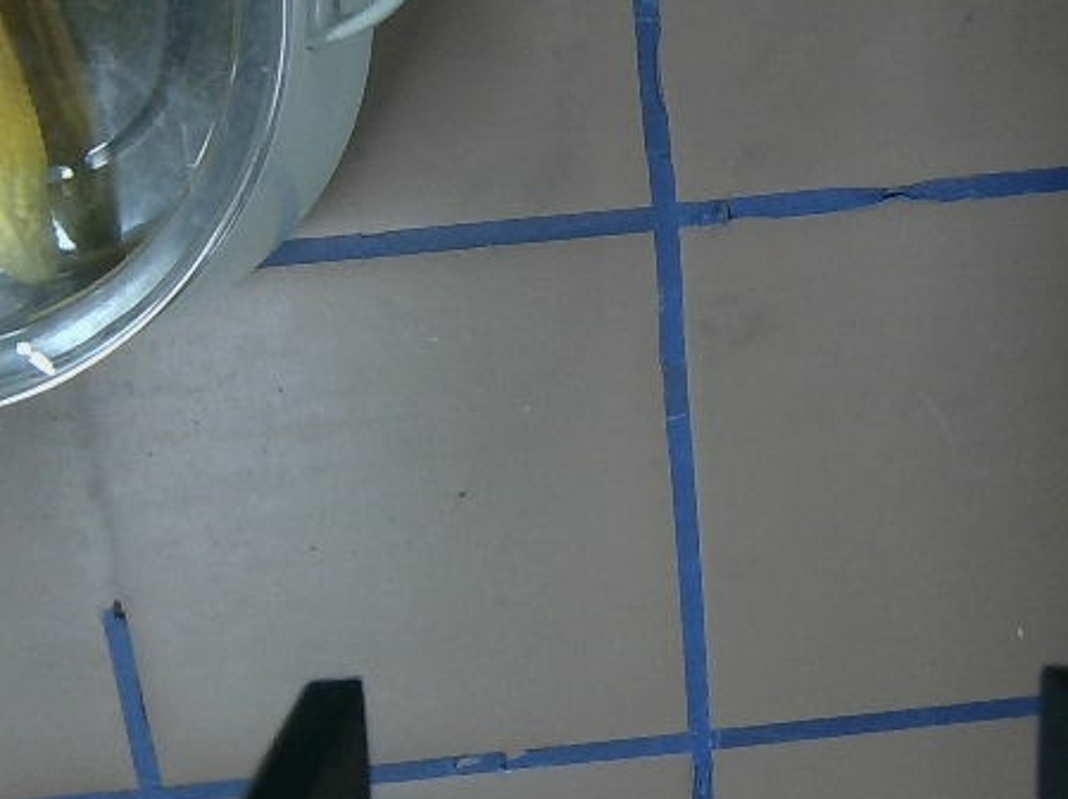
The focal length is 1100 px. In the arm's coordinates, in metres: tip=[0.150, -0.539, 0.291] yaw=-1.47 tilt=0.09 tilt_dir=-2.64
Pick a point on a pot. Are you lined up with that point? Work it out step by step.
Pot: at (312, 82)
Spot straight below the gripper: (621, 318)
Offset right in the picture ≈ -0.090 m
Offset up in the picture ≈ 0.093 m
Picture right, in the arm's axes = (cos(yaw), sin(yaw)) = (cos(-1.47), sin(-1.47)) = (0.101, -0.995)
Picture up, in the arm's axes = (-sin(yaw), cos(yaw)) = (0.995, 0.101)
Move = offset right × picture right + offset up × picture up = -0.090 × (0.101, -0.995) + 0.093 × (0.995, 0.101) = (0.083, 0.099) m
New position = tip + move = (0.150, -0.539) + (0.083, 0.099) = (0.233, -0.440) m
Length of the move = √(0.083² + 0.099²) = 0.129 m
Lined up (within 0.02 m)? 0.129 ≥ 0.02, so no
